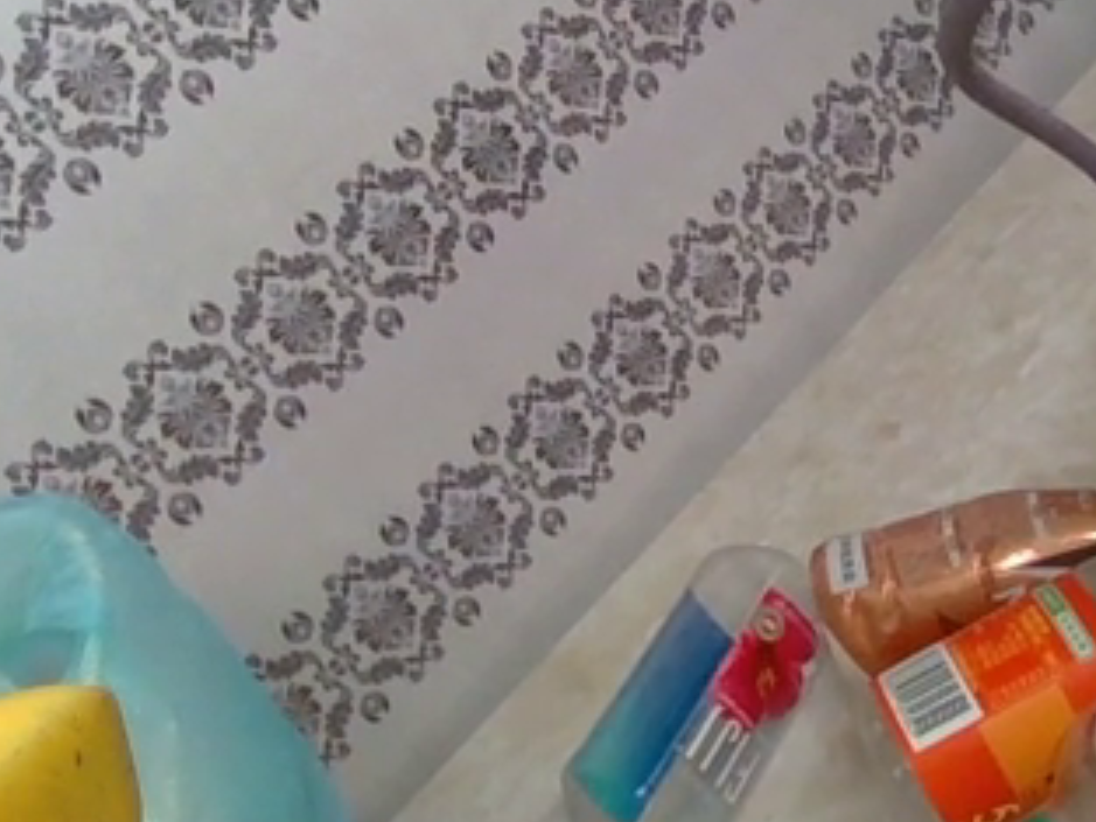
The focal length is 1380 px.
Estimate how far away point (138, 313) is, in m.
0.572
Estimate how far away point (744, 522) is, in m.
0.663
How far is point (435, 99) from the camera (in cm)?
63.6
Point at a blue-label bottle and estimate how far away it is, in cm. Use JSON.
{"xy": [691, 736], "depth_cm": 50.3}
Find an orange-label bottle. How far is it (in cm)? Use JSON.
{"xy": [996, 694], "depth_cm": 42.1}
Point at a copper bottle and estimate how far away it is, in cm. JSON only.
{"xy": [1024, 547], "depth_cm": 47.1}
